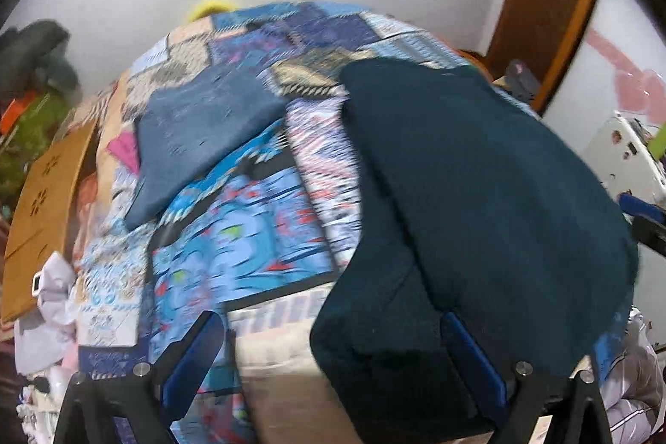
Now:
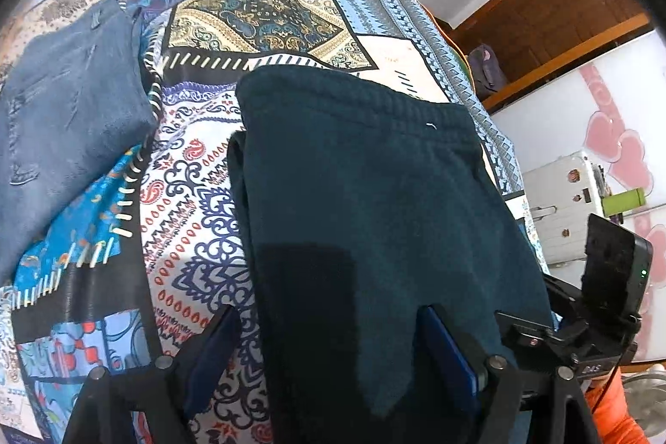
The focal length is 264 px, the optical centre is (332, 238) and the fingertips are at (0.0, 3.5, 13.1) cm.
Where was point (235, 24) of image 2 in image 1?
[317, 69]
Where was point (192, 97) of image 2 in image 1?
[304, 105]
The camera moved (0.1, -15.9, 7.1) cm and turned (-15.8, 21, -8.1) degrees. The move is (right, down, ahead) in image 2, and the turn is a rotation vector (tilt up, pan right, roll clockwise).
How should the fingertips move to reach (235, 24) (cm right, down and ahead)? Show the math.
Match in image 1: (317, 69)
Lens distortion: too large to triangulate
Depth by eye ≈ 18.1 cm
Right of the camera ≈ -9.6 cm
Down from the camera ≈ -21.2 cm
Offset = (right, down, depth) - fingertips = (-9.6, -21.2, 18.1) - (0.0, 3.5, 13.1) = (-9.6, -24.7, 5.0) cm
Between the fingers? no
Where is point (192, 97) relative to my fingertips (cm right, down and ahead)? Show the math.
Match in image 1: (304, 105)
Lens distortion: large, but it has little effect on this depth
Corrected for the turn = (304, 105) rotated by (15.8, -21, 8.1) degrees = (211, -42)
Shift in y = -42 - 97 = -139 px
Pixels from centre = -42 - 238 = -280 px
Depth = (focal length × move down - pixels from centre × move ahead) / shift = (264 × (-15.9) - (-280) × 7.1) / (-139) = (-4197.6 - (-1988)) / (-139) = -2209.6 / (-139) = 15.9 cm
Right of the camera ≈ -10.7 cm
Down from the camera ≈ -10.8 cm
Offset = (right, down, depth) - fingertips = (-10.7, -10.8, 15.9) - (0.0, 3.5, 13.1) = (-10.7, -14.3, 2.8) cm
Between the fingers? no
